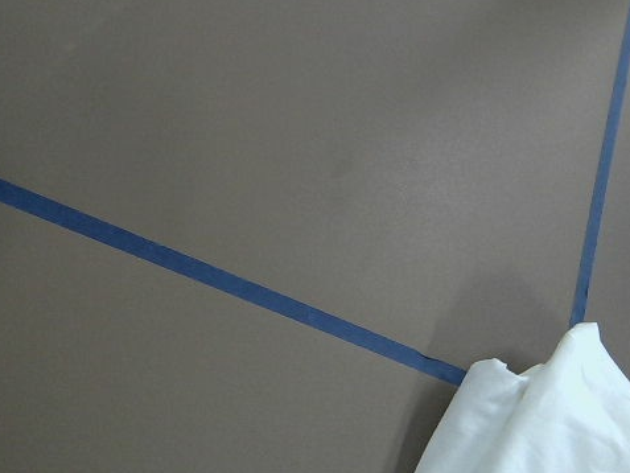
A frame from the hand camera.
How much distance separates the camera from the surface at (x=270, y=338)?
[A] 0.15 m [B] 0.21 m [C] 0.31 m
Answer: [C] 0.31 m
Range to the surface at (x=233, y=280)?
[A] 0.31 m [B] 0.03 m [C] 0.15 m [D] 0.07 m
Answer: [A] 0.31 m
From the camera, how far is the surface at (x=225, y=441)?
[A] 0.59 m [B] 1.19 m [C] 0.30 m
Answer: [C] 0.30 m
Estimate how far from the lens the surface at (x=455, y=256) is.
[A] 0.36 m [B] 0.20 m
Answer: [A] 0.36 m
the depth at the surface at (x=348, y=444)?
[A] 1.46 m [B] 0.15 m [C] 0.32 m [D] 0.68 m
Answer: [C] 0.32 m
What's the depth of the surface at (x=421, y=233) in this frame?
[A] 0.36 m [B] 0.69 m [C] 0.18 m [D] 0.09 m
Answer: [A] 0.36 m
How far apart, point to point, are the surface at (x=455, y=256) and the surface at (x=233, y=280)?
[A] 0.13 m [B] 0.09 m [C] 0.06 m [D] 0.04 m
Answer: [A] 0.13 m
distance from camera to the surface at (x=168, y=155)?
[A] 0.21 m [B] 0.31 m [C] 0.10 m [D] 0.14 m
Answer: [B] 0.31 m
